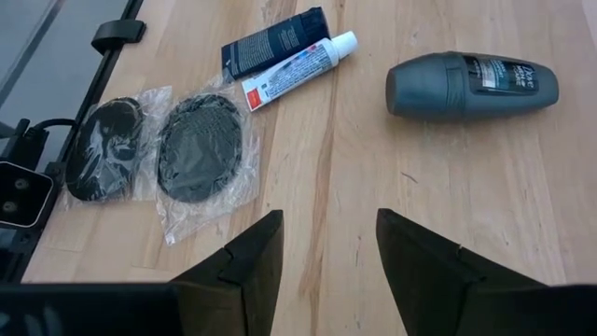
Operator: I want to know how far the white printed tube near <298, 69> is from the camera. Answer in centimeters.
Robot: about 24.3 cm
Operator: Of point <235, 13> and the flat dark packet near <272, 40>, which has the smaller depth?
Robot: the flat dark packet near <272, 40>
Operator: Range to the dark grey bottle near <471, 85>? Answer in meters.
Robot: about 0.187 m
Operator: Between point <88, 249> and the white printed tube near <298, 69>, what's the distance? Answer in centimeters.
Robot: about 21.7 cm
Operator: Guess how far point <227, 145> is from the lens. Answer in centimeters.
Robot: about 23.8 cm
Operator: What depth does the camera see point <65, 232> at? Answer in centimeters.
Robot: about 24.2 cm
